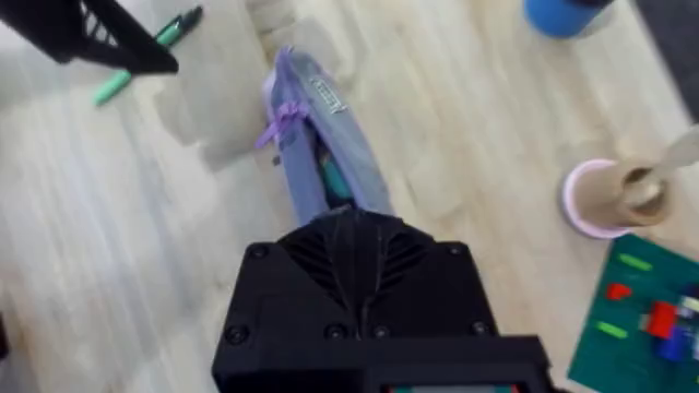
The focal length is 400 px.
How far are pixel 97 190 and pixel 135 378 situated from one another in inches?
7.24

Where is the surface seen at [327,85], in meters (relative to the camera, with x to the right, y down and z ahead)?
(-0.024, -0.094, 0.356)

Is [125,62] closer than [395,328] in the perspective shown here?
No

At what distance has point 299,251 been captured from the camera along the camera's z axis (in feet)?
0.512

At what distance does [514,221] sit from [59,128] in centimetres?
46.8

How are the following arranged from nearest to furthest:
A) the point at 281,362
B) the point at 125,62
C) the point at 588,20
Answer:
1. the point at 281,362
2. the point at 125,62
3. the point at 588,20

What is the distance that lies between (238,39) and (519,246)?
360 mm

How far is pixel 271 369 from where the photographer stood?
0.320 feet

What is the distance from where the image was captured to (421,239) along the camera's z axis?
0.508ft

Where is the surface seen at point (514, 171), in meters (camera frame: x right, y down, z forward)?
(0.167, -0.020, 0.415)

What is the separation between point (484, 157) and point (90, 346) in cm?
42.7

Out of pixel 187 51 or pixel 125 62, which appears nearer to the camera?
pixel 125 62

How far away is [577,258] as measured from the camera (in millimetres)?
406

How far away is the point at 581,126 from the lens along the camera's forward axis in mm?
425

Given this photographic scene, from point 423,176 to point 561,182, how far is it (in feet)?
0.478

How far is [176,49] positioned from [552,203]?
1.380 ft

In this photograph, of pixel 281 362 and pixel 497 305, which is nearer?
pixel 281 362

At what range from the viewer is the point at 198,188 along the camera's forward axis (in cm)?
39.8

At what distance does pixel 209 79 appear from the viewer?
0.412 meters

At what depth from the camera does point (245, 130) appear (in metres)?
0.407

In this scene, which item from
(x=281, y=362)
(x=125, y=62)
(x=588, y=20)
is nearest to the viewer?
(x=281, y=362)

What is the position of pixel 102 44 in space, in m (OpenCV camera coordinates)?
(-0.152, -0.089, 0.240)

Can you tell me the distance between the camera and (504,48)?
17.07 inches
